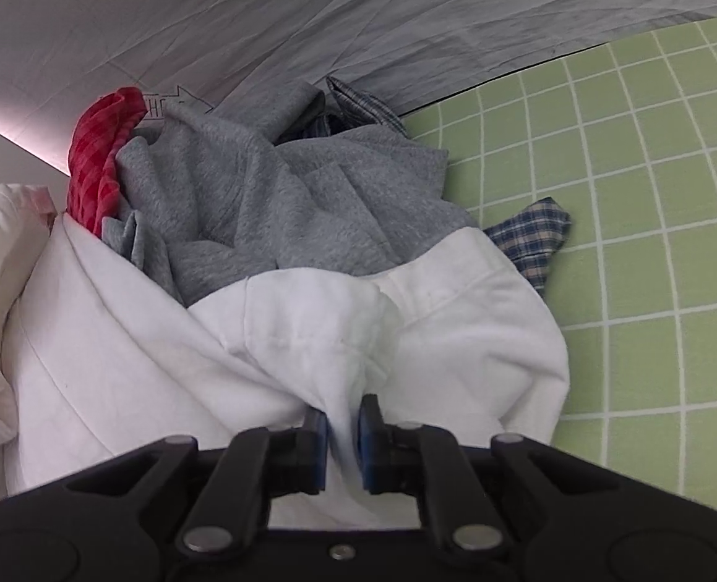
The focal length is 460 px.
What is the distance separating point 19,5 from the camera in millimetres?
296

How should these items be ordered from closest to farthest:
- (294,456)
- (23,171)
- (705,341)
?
(294,456)
(705,341)
(23,171)

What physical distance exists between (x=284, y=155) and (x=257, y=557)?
246 millimetres

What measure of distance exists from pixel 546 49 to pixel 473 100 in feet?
0.242

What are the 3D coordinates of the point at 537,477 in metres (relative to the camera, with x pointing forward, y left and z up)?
(0.070, -0.031, -0.032)

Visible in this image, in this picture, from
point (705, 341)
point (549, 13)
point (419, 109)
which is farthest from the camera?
point (419, 109)

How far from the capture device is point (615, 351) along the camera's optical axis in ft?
0.616

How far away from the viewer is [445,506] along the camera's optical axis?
0.208 feet

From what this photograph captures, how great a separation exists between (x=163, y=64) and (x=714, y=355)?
1.669 ft

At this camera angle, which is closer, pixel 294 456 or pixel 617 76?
pixel 294 456

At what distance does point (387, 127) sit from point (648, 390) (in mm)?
239

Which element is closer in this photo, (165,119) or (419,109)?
(165,119)

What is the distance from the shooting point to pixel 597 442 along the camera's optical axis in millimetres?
174

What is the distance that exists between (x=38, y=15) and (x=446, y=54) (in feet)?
1.301

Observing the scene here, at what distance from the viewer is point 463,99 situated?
0.345 meters

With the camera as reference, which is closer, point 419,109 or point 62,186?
point 419,109

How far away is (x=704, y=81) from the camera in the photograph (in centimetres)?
20.6

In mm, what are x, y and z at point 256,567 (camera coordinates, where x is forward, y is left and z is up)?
(50, 13, -35)

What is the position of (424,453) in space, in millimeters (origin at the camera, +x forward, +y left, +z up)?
(84, -13, -31)

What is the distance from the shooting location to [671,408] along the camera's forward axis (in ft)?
0.520

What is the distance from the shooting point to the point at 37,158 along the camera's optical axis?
1.566 feet

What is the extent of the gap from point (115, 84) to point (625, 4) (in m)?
0.500

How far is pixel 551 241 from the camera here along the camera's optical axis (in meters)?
0.221
